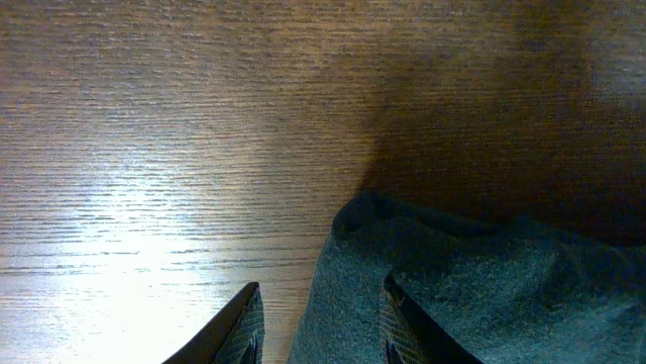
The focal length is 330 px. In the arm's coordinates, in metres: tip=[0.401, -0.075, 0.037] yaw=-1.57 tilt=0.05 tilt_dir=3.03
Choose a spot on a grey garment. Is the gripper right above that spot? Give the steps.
Grey garment: at (530, 291)
Going straight down, the gripper lands at: (322, 236)
Offset right in the picture: about 0.079 m
Offset up in the picture: about -0.019 m
Picture right, in the arm's axes = (cos(yaw), sin(yaw)) = (cos(-1.57), sin(-1.57)) = (0.001, -1.000)
Picture up, in the arm's axes = (-sin(yaw), cos(yaw)) = (1.000, 0.001)
Move = offset right * picture right + offset up * picture up = 0.079 * (0.001, -1.000) + (-0.019) * (1.000, 0.001) = (-0.019, -0.079) m
Goal = tip + move = (0.401, -0.075) + (-0.019, -0.079) = (0.382, -0.154) m
Distance to move = sqrt((-0.019)^2 + (-0.079)^2) = 0.081 m
Lined up (within 0.02 m)? 0.081 >= 0.02, so no
